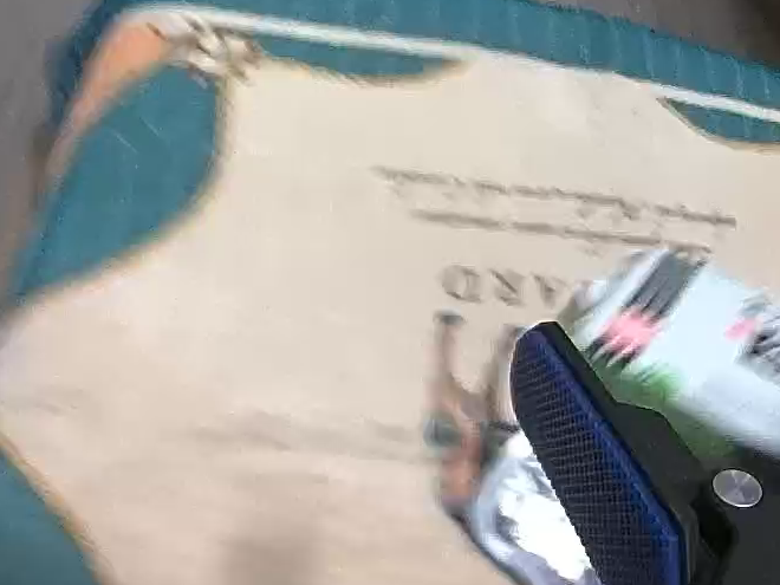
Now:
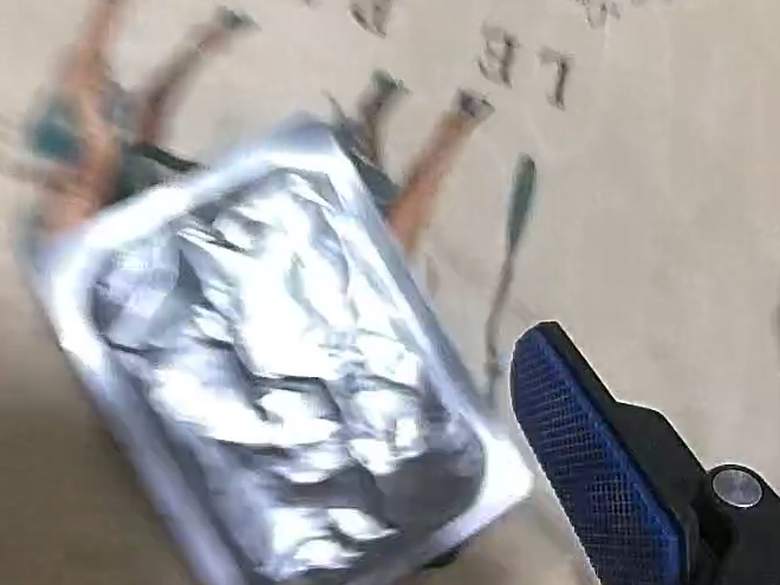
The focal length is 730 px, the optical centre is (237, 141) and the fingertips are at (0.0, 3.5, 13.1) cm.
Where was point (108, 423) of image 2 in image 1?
[517, 584]
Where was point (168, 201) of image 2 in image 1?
[518, 446]
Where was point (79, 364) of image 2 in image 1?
[497, 559]
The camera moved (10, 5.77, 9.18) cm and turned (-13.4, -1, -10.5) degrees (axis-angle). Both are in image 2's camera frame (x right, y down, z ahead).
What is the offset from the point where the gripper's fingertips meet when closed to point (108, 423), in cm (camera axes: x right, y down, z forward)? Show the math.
Same point in image 1: (517, 584)
Lens distortion: too large to triangulate
Depth by eye ≈ 13.7 cm
Right of the camera ≈ -2.6 cm
Down from the camera ≈ 5.7 cm
Offset = (right, down, depth) − fingertips = (-2.6, 5.7, 13.7) − (0.0, 3.5, 13.1) = (-2.6, 2.2, 0.6) cm
Between the fingers? no
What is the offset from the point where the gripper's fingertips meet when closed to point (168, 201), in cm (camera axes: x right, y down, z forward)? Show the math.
Same point in image 1: (518, 446)
Lens distortion: too large to triangulate
Depth by eye ≈ 15.2 cm
Right of the camera = (x − centre x) × depth / focal length = (168 − 237) × 15.2 / 730 = -1.4 cm
Down from the camera = (y − centre y) × depth / focal length = (201 − 141) × 15.2 / 730 = 1.2 cm
Offset = (right, down, depth) − fingertips = (-1.4, 1.2, 15.2) − (0.0, 3.5, 13.1) = (-1.4, -2.3, 2.1) cm
Between the fingers? no
